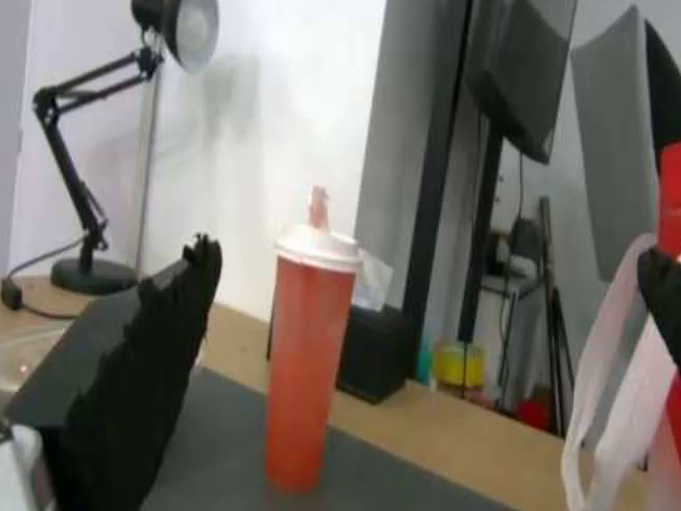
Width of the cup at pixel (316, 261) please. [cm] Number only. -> 6.6
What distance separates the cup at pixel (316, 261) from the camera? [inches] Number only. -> 18.3
